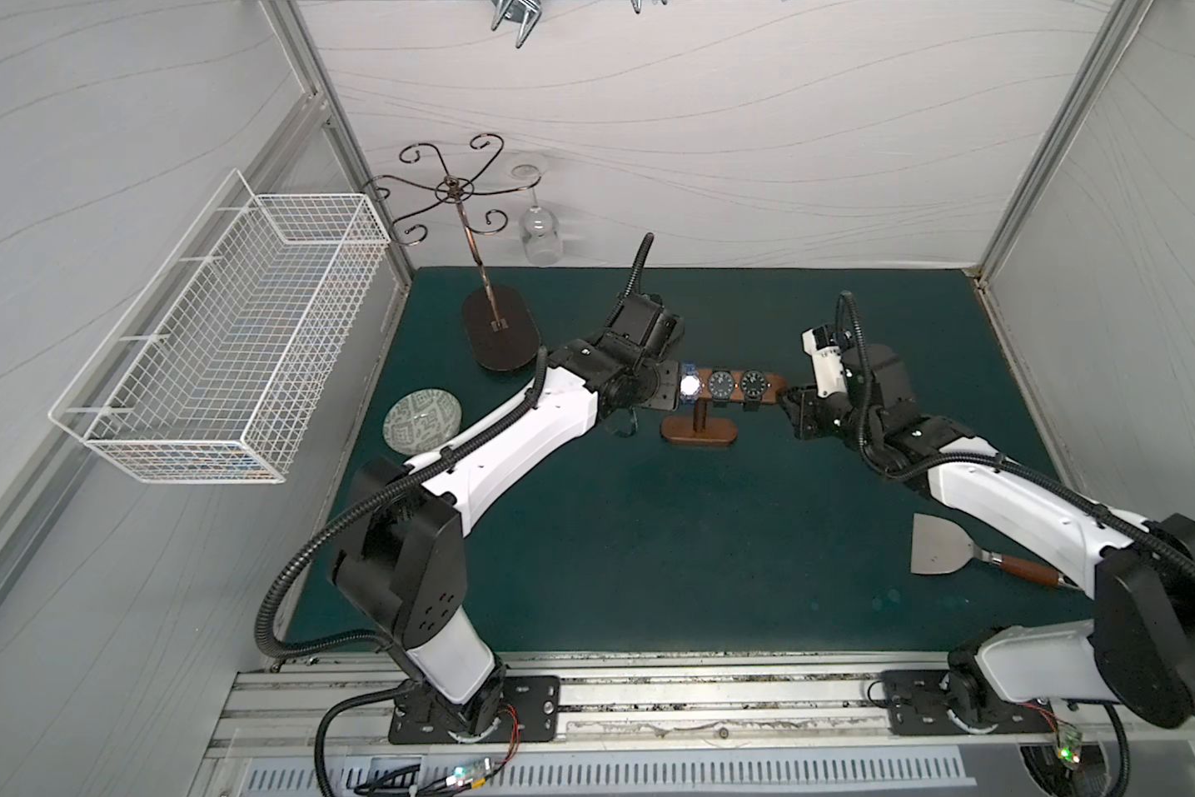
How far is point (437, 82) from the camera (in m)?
0.96
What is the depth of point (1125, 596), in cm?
42.8
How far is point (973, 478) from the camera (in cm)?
57.0
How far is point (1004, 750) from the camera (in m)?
0.72
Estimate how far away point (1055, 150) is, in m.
1.03
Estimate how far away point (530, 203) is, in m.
0.96
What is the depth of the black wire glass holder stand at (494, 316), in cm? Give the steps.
Real span ≈ 12.7 cm
Edge pixels: (460, 316), (529, 316)
Apparent span = 529 − 460 = 69 px
Focal length ≈ 610 px
Depth = focal length × real span / apparent span = 610 × 12.7 / 69 = 112.3 cm
